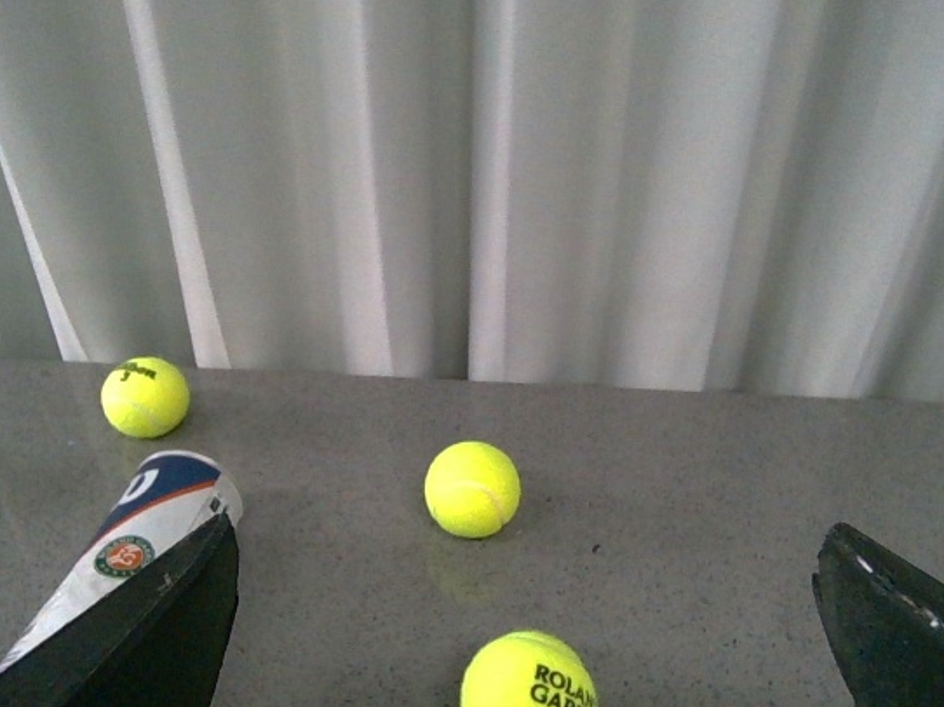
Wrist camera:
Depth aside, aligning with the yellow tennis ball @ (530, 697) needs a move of 2.5 cm to the right and 21.6 cm down.
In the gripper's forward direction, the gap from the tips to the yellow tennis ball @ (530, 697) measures 12.8 cm.
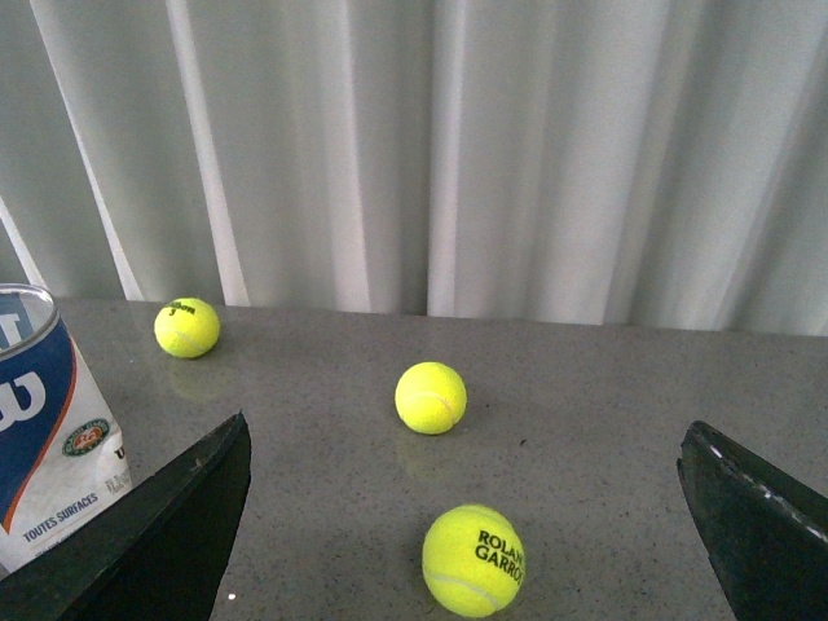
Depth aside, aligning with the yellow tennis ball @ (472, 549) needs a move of 2.8 cm to the right and 21.5 cm down.
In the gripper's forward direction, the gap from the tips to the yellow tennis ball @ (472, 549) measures 12.8 cm.
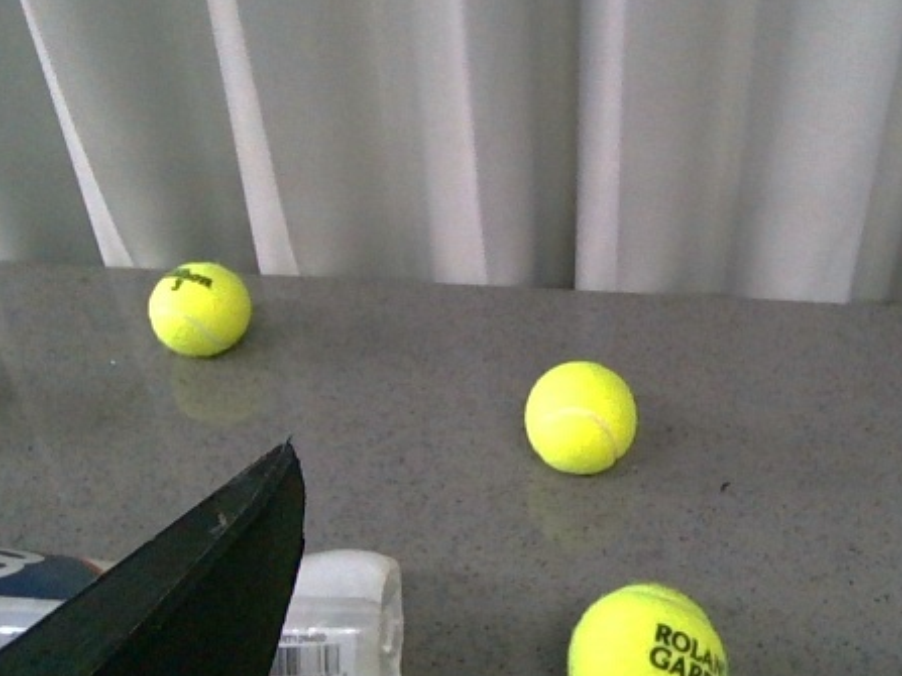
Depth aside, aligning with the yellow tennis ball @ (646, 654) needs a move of 2.6 cm to the right and 21.4 cm down.
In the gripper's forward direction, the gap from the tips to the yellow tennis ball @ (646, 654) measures 12.8 cm.
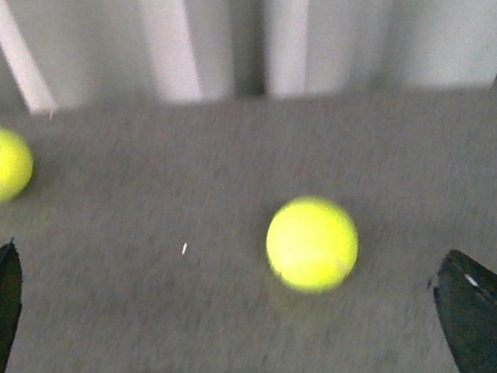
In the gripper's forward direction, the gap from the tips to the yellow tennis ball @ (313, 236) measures 20.7 cm.
